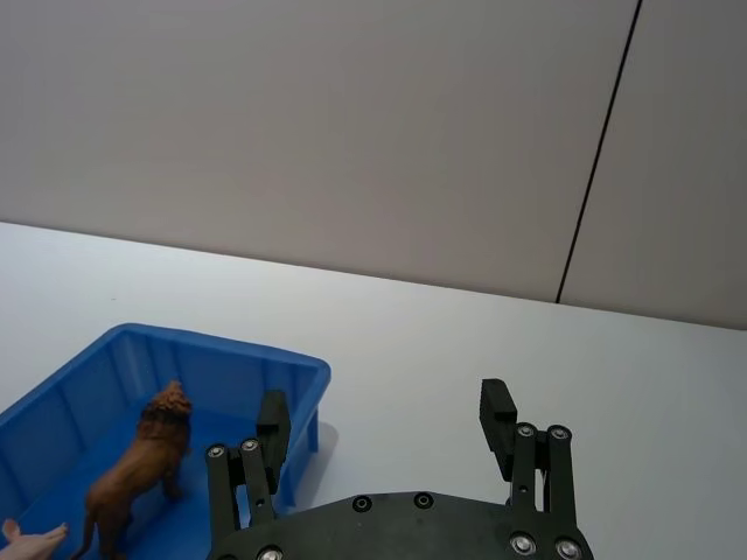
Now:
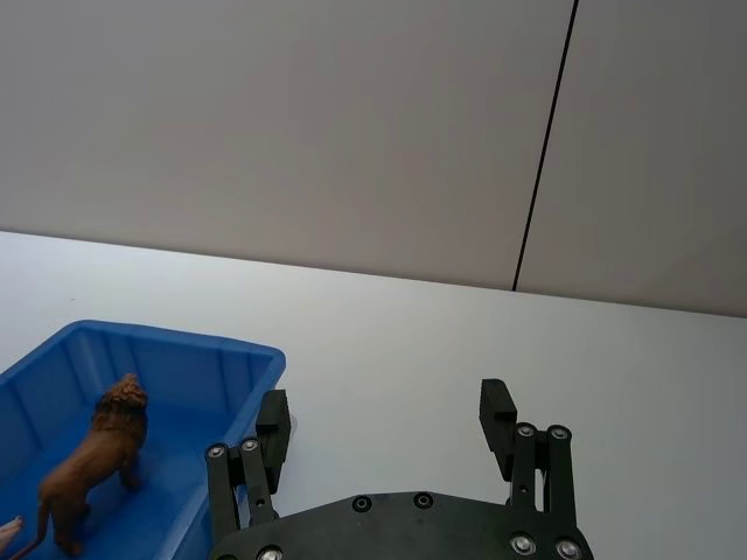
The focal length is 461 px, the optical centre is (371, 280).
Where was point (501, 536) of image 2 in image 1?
on the gripper
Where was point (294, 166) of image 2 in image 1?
[336, 169]
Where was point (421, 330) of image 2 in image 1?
[464, 341]
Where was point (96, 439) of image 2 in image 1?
[141, 448]
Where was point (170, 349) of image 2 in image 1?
[214, 356]
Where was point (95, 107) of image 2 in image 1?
[139, 109]
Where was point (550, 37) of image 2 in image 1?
[609, 38]
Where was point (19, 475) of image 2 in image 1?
[64, 479]
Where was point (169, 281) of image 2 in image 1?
[208, 284]
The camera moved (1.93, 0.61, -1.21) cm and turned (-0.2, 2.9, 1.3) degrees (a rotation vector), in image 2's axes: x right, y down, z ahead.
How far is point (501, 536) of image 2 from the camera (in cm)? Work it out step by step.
Match in image 1: it moves with the camera, so can't triangulate
Estimated depth ≈ 10.6 cm
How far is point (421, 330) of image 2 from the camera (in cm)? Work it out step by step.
Match in image 1: (464, 341)
Lens distortion: small
Corrected for the turn = (464, 341) rotated by (0.2, -2.9, -1.3) degrees = (441, 337)
Shift in x = 441 − 421 = 20 px
Pixels from centre = 441 − 371 = 70 px
Depth = (focal length × move right − pixels from centre × move ahead) ÷ shift = (461 × 1.93 − 70 × (-1.21)) ÷ 20 = (889.73 − (-84.7)) ÷ 20 = 974.43 ÷ 20 = 48.7 cm
